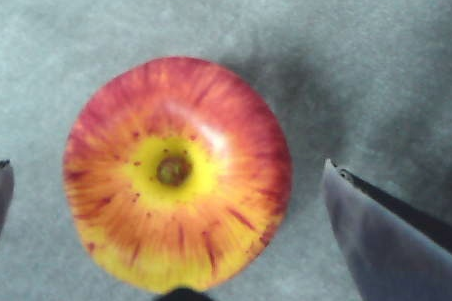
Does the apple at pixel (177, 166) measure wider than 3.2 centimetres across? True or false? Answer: true
